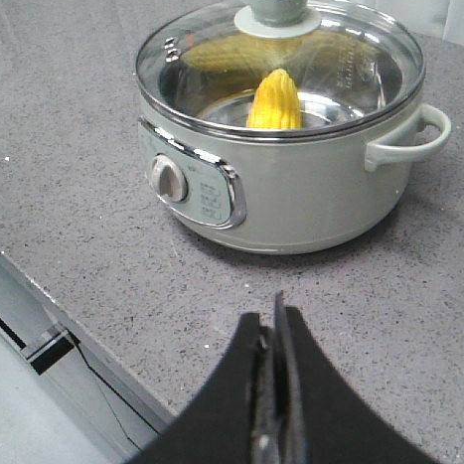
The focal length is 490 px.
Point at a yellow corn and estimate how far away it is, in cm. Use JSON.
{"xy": [275, 110], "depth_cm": 42.6}
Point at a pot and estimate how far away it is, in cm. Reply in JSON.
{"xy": [301, 190], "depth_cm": 35.3}
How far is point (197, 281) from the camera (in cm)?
41.4
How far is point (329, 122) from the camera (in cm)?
47.9
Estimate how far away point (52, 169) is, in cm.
52.9
